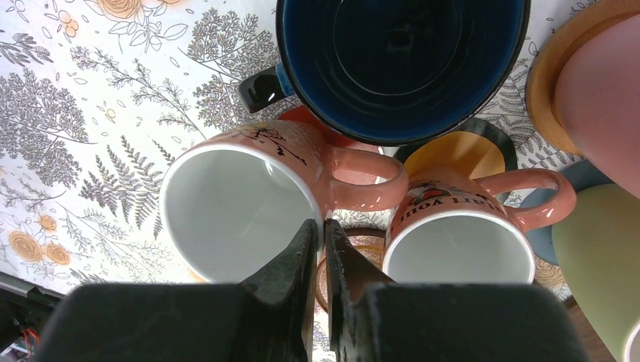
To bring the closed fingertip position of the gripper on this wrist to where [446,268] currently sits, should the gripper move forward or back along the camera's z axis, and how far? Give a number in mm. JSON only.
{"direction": "forward", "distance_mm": 29}

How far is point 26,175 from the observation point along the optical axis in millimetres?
309

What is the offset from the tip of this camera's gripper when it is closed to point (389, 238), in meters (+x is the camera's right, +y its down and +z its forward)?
(0.033, 0.008, 0.011)

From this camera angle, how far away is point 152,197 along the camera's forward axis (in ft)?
0.951

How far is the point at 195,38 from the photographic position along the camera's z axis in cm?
22.5

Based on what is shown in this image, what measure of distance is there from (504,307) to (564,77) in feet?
0.626

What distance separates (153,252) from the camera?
31.7 centimetres

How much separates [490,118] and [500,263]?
0.094 metres

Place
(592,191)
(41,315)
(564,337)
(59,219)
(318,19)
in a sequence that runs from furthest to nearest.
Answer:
1. (41,315)
2. (59,219)
3. (592,191)
4. (318,19)
5. (564,337)

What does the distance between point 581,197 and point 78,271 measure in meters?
0.464

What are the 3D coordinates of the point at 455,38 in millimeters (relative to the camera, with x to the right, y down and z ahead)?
(75, -83, 183)

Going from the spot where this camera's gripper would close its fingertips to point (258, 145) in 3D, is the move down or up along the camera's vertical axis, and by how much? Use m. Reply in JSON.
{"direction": "up", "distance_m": 0.035}

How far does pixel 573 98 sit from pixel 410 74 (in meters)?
0.083

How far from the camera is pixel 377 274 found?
0.081 m

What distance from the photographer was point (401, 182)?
166 mm

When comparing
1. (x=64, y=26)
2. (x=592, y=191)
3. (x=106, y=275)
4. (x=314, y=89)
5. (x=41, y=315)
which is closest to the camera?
(x=314, y=89)

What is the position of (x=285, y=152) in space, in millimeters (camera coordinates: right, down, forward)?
(-16, -14, 144)

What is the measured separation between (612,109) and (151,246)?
0.349 m

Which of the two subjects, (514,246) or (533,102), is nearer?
(514,246)

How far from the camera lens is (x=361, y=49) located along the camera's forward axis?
0.198 meters

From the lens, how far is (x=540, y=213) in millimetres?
154

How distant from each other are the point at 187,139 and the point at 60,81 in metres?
0.114

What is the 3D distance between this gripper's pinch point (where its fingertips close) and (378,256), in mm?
121

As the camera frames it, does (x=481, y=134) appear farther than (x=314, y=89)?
Yes

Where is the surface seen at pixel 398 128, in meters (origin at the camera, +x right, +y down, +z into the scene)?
(0.032, -0.024, 0.138)

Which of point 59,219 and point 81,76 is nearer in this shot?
point 81,76

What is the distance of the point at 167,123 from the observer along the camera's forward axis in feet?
0.840
